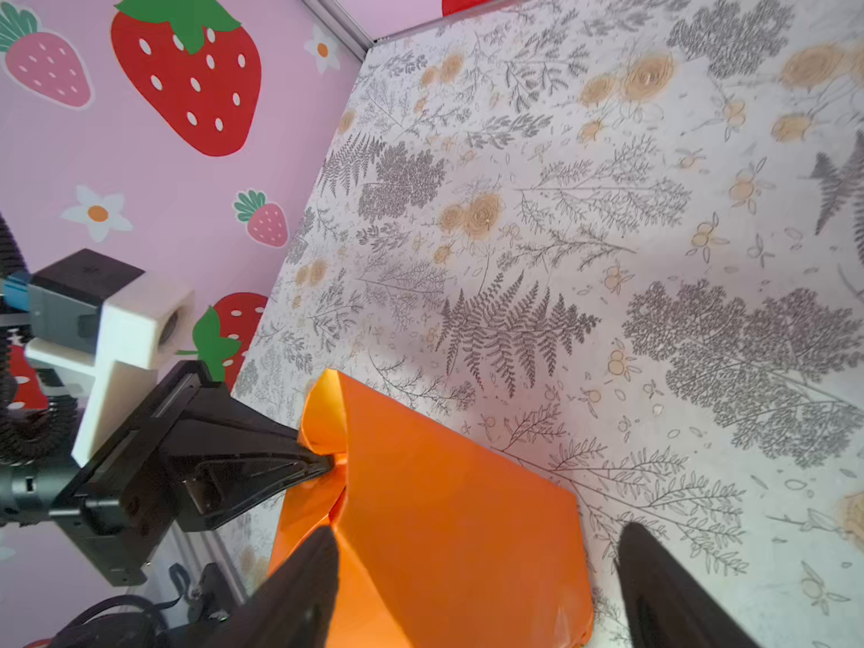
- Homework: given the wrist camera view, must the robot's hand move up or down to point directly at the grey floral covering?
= up
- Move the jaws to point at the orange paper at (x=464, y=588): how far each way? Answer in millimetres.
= left: 6 and down: 56
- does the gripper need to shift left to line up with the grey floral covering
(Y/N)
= N.
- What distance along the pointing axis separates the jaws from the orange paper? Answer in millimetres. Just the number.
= 25
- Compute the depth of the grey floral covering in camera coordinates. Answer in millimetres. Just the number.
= 272
